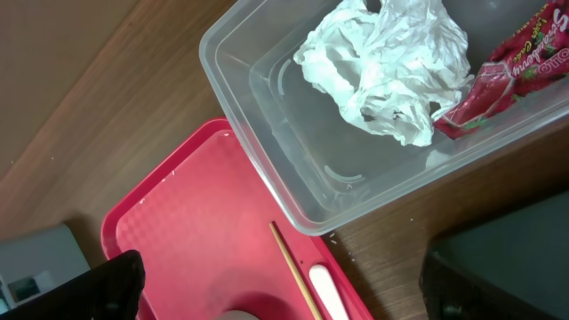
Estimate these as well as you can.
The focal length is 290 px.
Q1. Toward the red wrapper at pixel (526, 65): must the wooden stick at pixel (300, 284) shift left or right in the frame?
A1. Right

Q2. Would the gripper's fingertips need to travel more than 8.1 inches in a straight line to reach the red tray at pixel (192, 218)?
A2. Yes

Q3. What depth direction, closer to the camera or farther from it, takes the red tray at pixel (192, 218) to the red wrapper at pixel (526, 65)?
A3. Closer

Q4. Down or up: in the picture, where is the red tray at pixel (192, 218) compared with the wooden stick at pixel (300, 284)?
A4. Up

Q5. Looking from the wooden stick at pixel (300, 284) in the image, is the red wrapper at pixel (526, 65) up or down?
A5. Up

